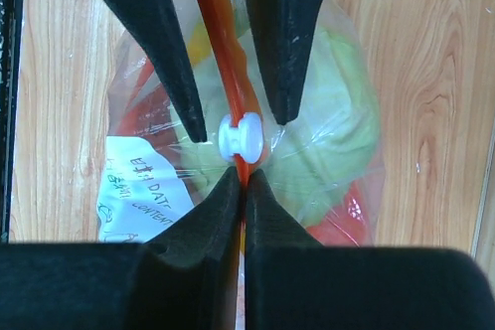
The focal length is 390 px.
The small white slider is located 30 mm from the end effector's fingertips.
